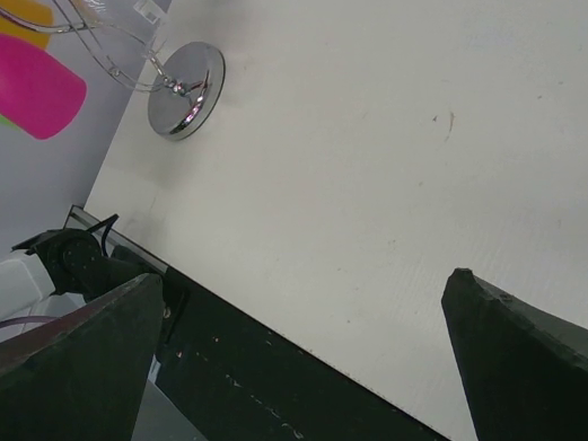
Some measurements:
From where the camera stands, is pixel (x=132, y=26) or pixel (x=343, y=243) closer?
Pixel (x=343, y=243)
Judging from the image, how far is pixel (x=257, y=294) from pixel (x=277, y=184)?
122 millimetres
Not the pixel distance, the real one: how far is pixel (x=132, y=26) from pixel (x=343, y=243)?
352 millimetres
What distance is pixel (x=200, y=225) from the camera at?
608 millimetres
